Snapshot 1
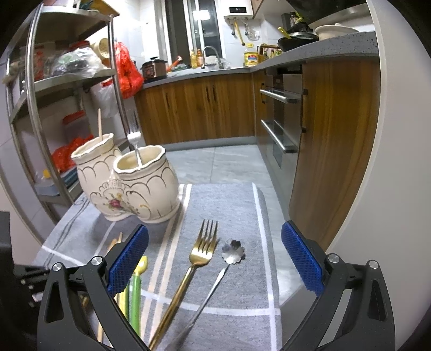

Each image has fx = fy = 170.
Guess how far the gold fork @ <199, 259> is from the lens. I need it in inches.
7.1 inches
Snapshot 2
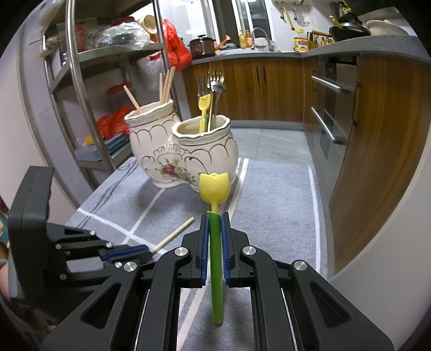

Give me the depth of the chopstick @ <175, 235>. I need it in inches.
7.8 inches
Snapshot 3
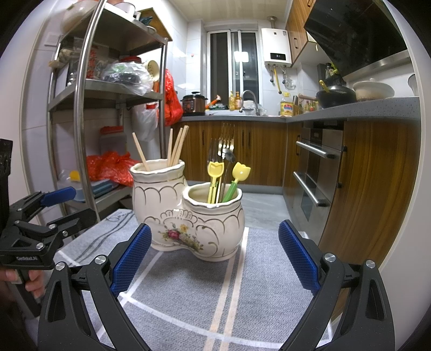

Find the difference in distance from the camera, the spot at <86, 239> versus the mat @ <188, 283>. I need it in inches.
2.1 inches
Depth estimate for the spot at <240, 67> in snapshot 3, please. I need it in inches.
77.1 inches
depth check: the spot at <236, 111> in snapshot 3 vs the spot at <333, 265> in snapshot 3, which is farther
the spot at <236, 111> in snapshot 3
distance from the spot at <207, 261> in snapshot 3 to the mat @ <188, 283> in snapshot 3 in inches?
1.9 inches
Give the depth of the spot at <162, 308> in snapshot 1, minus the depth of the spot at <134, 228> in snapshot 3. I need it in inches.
-6.5 inches
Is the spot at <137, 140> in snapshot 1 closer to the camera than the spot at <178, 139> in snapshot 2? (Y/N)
N
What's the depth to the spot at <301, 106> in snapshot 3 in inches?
64.1 inches
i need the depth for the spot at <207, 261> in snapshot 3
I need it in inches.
8.8 inches
